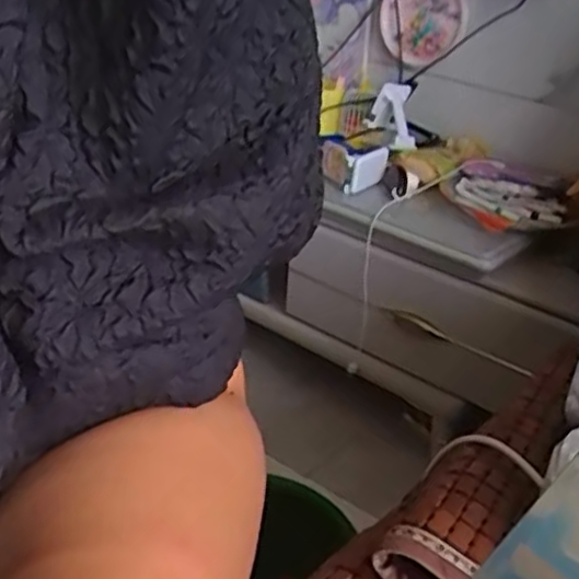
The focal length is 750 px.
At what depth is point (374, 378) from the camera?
4.778 ft

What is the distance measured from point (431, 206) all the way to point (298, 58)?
123.2 centimetres

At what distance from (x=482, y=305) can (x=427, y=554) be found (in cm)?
71.1

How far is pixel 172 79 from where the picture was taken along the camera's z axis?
0.184 meters

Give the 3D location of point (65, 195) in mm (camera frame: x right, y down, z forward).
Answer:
(-58, -24, 193)

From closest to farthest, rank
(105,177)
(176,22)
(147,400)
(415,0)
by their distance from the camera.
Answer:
1. (176,22)
2. (105,177)
3. (147,400)
4. (415,0)

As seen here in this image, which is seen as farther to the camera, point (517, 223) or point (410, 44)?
point (410, 44)

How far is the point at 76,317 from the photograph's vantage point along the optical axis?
0.204 meters

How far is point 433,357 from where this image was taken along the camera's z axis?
1.347 metres

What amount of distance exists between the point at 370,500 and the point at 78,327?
1.380 metres

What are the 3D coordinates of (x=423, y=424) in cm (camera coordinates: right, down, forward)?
(25.3, 25.5, 142.0)

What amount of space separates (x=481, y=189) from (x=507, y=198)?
0.194 feet

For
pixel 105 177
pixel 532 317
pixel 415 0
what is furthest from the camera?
pixel 415 0

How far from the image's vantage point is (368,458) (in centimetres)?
149.9

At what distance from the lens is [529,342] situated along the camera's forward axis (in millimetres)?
1196

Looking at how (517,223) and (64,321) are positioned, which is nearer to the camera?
(64,321)

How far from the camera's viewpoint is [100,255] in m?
0.206

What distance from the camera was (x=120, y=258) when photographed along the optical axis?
0.206 meters

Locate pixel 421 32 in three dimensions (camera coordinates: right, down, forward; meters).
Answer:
(0.266, -0.517, 1.485)

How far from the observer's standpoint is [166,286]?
8.03 inches

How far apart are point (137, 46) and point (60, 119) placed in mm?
31

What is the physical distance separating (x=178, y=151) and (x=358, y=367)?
1291 millimetres
